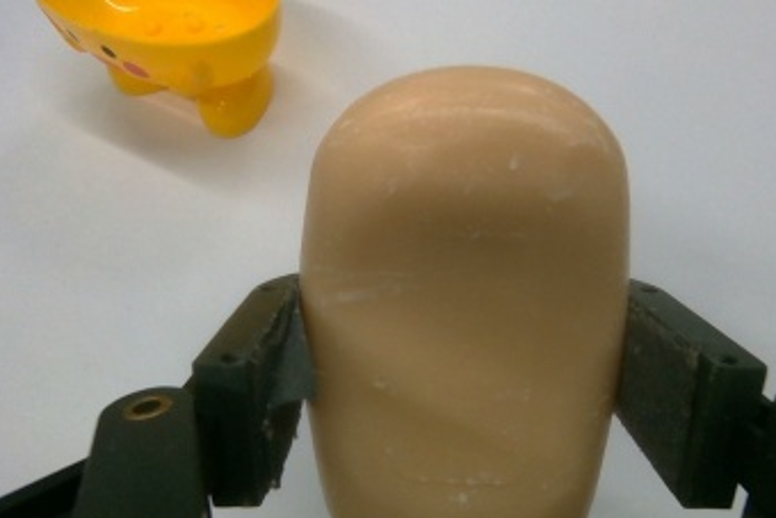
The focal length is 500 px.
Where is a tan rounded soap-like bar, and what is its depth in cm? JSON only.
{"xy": [464, 274], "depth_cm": 7.6}
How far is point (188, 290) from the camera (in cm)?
19.7
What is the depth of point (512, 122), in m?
0.072
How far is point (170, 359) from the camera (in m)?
0.186
